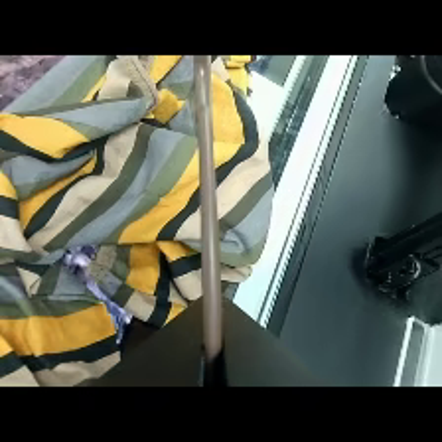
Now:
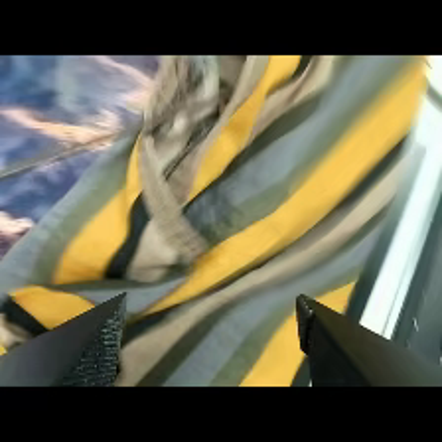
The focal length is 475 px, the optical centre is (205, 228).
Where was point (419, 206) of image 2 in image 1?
out of view
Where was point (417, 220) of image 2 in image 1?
out of view
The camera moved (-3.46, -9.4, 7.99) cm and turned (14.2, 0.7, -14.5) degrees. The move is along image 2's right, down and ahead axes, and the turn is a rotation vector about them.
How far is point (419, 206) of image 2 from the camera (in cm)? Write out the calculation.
Same point in image 1: out of view, so can't triangulate
Estimated depth ≈ 72.5 cm
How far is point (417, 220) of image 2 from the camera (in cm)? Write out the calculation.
Same point in image 1: out of view, so can't triangulate
Estimated depth ≈ 70.2 cm
